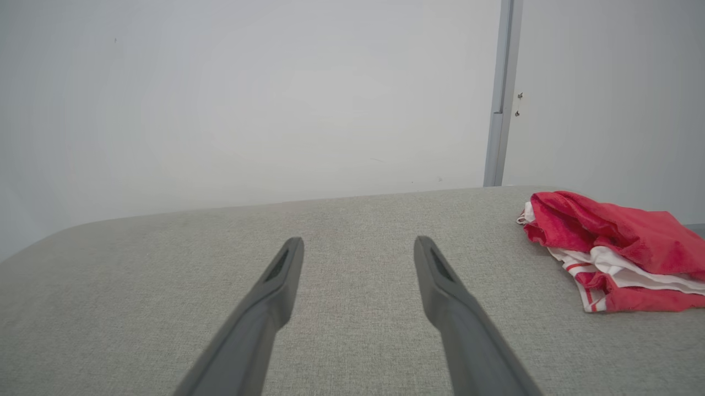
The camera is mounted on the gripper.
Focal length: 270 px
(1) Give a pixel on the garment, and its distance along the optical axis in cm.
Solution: (x=617, y=248), 23.3 centimetres
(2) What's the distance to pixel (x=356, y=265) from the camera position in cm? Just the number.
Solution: 30.6
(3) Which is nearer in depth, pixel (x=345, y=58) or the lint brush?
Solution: Lint brush not found.
